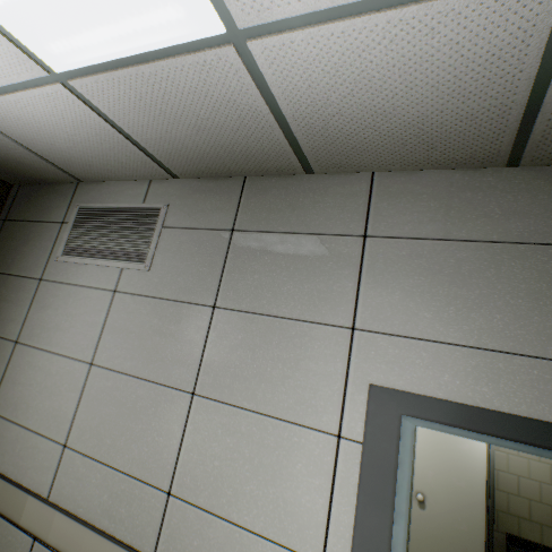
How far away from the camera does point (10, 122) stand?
7.07ft

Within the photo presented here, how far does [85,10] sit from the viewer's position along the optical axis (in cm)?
125

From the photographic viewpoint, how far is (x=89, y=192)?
9.44 feet

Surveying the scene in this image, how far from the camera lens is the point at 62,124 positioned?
2.07m

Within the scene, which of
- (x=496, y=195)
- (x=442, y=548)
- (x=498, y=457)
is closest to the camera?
(x=496, y=195)

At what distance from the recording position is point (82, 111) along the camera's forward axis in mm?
1894

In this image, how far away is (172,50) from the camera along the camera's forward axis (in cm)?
138

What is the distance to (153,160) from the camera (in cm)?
232

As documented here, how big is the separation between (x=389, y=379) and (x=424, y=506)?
13.3ft

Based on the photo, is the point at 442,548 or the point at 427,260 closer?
the point at 427,260

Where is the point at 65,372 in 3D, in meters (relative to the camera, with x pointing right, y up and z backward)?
(-1.42, -0.64, -2.43)

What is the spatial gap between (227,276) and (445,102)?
1403 mm

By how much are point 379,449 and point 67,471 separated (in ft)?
5.99

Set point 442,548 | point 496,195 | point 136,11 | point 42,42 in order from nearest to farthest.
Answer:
point 136,11 < point 42,42 < point 496,195 < point 442,548

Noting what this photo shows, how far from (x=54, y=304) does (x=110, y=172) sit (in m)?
1.07

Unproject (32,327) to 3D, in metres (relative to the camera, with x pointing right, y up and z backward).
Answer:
(-1.83, -0.37, -2.67)

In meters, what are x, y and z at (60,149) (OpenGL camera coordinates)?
(-1.51, 0.88, -2.40)

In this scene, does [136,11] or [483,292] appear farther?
[483,292]

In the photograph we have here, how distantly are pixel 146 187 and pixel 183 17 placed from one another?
160 cm

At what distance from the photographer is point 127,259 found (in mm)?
2486

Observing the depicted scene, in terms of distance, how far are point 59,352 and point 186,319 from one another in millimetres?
1038

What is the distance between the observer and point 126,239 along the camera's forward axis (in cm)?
255

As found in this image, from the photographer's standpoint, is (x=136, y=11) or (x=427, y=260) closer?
(x=136, y=11)
